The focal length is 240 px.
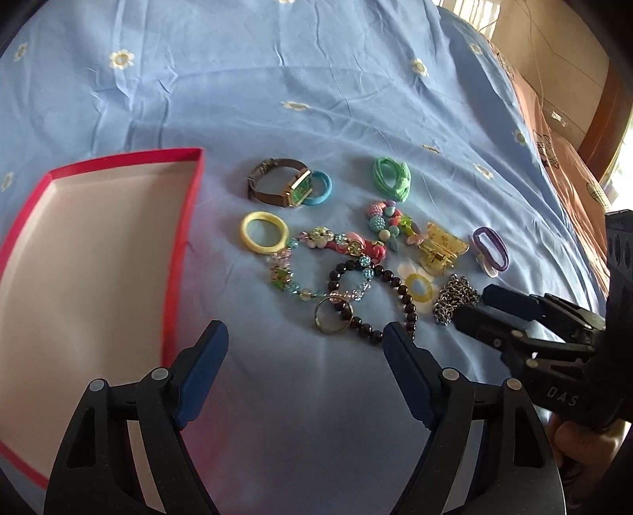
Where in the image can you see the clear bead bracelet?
[301, 269]

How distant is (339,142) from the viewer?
0.25 metres

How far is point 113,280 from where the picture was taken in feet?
0.45

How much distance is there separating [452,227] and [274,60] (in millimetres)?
394

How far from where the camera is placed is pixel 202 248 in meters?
0.17

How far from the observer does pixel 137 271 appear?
0.473 ft

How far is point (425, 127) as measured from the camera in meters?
0.37

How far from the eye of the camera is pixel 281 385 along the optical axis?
11.7 cm

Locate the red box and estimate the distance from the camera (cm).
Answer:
(118, 246), 15.1 cm

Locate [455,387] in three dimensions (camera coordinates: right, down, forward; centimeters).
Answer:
(4.9, 4.1, 6.0)

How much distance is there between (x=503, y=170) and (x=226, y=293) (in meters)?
0.60

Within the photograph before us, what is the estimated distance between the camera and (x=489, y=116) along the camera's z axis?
40.7 centimetres

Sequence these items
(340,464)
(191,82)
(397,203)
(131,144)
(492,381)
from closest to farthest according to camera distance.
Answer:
(340,464)
(492,381)
(397,203)
(131,144)
(191,82)

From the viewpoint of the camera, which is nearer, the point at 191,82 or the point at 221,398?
the point at 221,398

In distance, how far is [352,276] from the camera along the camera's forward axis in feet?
0.55

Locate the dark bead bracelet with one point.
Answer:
(368, 300)

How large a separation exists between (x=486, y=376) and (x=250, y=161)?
0.914ft

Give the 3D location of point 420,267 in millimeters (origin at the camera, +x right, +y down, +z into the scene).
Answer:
(94, 5, 184)

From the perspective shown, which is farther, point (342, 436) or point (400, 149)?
point (400, 149)

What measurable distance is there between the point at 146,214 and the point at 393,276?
0.680 feet

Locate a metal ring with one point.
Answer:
[332,315]
